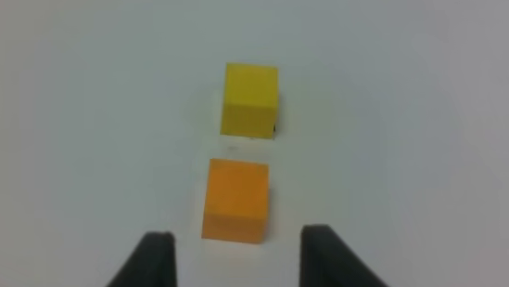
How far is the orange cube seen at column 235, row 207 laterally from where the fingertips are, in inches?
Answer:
right by 0.7 in
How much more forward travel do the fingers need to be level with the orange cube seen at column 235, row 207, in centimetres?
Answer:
20.0 cm
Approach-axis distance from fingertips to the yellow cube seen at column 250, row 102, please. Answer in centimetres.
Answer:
27.3 cm
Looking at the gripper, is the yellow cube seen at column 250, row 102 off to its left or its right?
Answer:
right
